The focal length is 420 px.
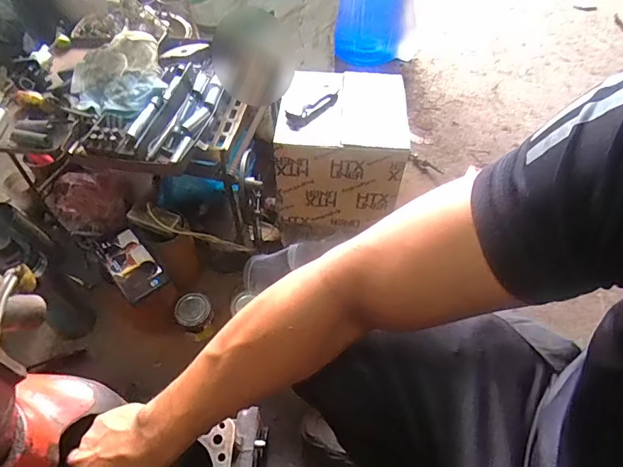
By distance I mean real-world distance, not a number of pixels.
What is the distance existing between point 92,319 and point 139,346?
107 millimetres

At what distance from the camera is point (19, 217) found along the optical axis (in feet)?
2.823

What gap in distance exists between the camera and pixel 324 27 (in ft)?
3.440

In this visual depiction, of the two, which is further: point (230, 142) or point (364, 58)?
point (364, 58)

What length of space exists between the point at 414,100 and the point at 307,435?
1058 mm

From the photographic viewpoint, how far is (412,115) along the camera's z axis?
1304 millimetres

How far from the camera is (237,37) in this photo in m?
0.858

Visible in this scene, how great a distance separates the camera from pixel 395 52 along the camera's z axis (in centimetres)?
151.5

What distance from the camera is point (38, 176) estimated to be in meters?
0.979

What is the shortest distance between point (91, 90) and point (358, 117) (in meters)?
0.469

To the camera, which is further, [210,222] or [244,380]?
[210,222]

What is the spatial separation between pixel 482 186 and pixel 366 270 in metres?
0.097

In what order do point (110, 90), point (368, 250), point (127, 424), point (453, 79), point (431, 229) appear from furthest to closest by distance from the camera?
1. point (453, 79)
2. point (110, 90)
3. point (127, 424)
4. point (368, 250)
5. point (431, 229)

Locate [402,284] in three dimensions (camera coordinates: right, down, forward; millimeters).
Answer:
(64, 36, 296)

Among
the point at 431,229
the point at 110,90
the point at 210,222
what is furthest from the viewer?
the point at 210,222

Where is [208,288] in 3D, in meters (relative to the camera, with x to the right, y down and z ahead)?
(-0.234, 0.123, 0.941)

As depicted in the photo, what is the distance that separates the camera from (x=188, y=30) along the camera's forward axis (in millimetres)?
1099

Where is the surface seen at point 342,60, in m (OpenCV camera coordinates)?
(0.099, -0.553, 1.380)

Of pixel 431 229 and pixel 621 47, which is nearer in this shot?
pixel 431 229

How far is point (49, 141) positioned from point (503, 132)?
44.70 inches

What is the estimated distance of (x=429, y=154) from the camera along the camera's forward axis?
47.46 inches

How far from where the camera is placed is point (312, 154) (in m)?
0.695

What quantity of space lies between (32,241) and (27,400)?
55.7 centimetres
